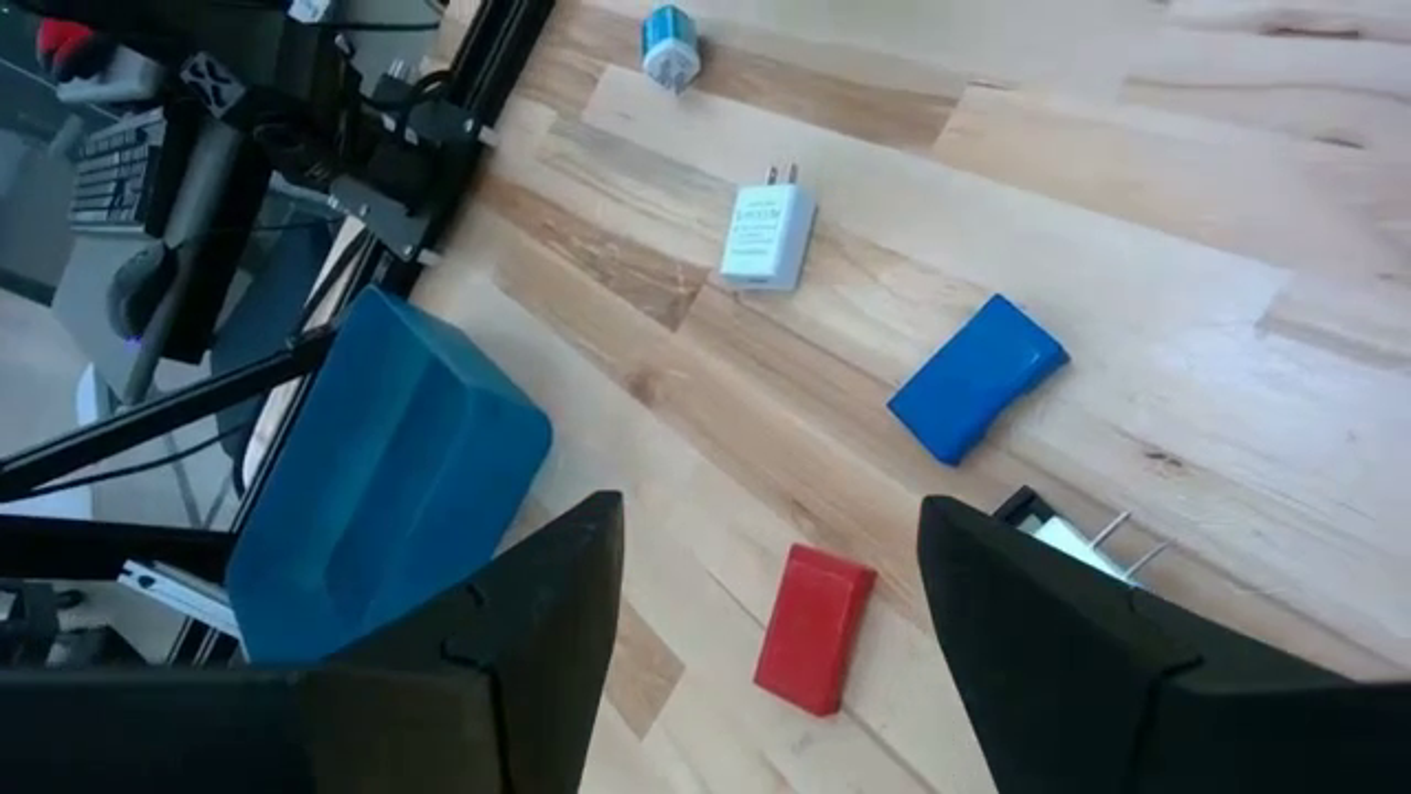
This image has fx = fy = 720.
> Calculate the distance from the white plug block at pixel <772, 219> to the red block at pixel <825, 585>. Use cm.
17.3 cm.
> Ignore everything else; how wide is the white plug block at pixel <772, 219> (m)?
0.039 m.
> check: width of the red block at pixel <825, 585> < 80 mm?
Yes.
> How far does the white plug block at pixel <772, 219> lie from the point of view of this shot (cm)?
34.7 cm.
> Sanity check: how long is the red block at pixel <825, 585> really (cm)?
6.1 cm.
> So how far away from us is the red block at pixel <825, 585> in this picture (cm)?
29.5 cm.
